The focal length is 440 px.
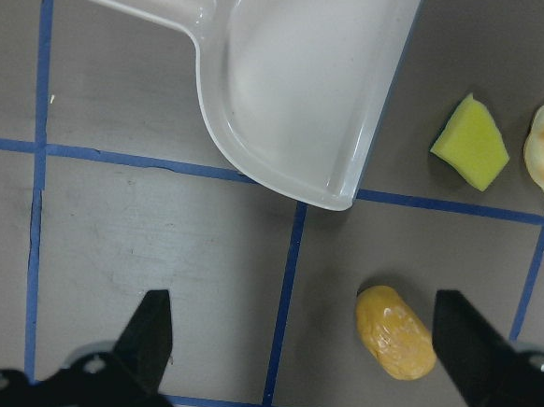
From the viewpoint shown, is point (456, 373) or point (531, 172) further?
point (531, 172)

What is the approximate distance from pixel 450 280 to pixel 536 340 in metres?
0.118

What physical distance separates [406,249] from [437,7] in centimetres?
21.9

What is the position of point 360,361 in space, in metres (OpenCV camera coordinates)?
(0.090, 0.161, 0.447)

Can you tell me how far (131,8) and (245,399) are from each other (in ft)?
1.234

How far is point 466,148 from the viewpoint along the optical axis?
0.378m

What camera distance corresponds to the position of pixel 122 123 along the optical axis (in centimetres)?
38.4

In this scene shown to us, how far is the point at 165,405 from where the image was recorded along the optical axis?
3.51 inches

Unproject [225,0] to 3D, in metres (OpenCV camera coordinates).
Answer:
(-0.039, -0.170, 0.363)

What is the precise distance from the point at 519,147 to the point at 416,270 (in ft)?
0.485

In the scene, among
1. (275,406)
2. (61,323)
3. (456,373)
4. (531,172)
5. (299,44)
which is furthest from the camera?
(275,406)

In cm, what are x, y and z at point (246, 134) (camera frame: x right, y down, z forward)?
(-2.3, -6.1, 38.8)

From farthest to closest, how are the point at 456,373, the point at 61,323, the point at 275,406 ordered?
the point at 275,406 → the point at 61,323 → the point at 456,373

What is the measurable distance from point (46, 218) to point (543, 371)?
405 millimetres

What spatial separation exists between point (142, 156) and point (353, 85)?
0.197 meters

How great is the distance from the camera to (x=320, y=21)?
0.369 meters

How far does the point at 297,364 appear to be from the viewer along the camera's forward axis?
444 millimetres

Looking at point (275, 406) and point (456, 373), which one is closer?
point (456, 373)

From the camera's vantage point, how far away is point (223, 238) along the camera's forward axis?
1.348ft

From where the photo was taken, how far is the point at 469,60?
15.08 inches

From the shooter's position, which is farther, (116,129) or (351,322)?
(351,322)

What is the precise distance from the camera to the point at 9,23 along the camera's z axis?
36.2 centimetres

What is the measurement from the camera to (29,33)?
36.4 centimetres
